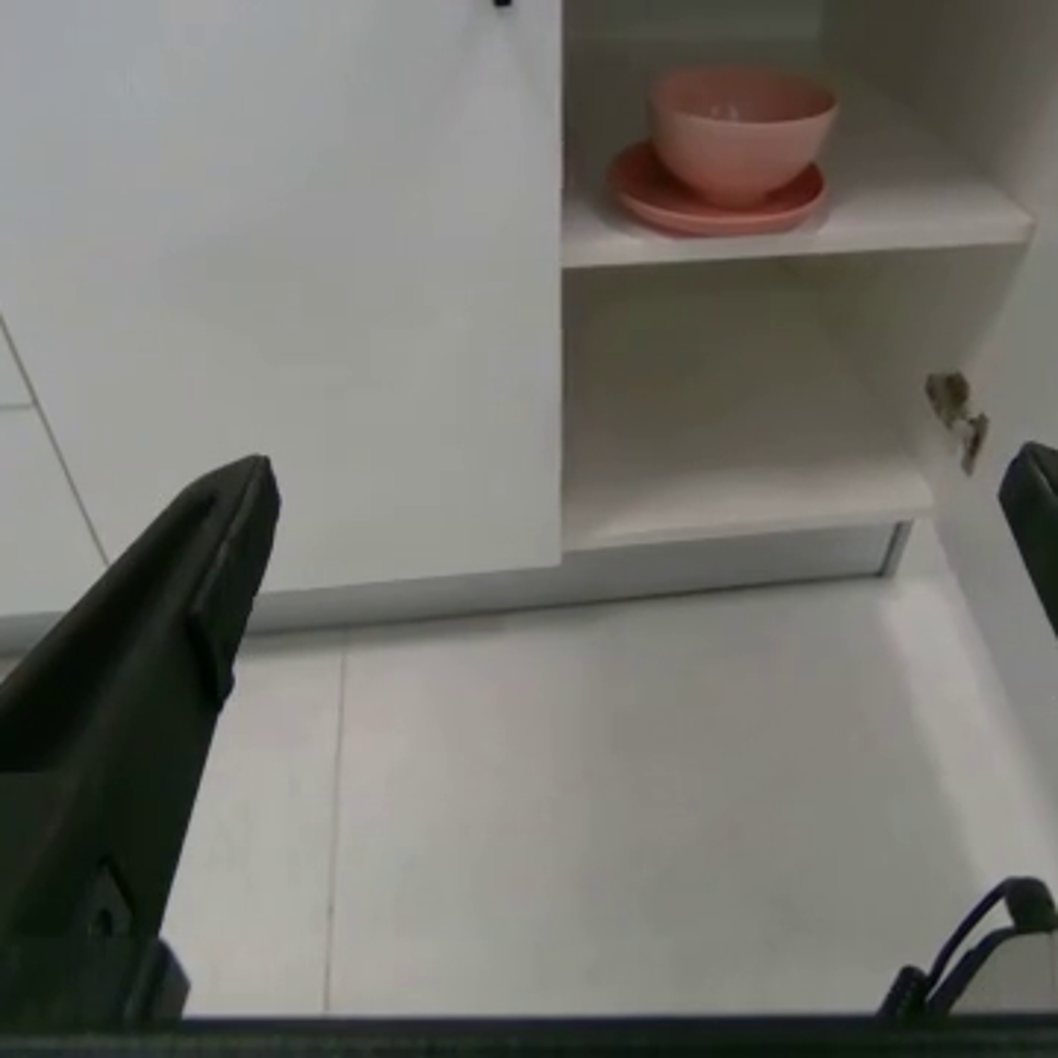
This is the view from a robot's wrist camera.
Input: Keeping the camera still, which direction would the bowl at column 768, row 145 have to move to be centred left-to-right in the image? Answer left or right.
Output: Left
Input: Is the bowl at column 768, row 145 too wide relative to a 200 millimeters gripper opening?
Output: No
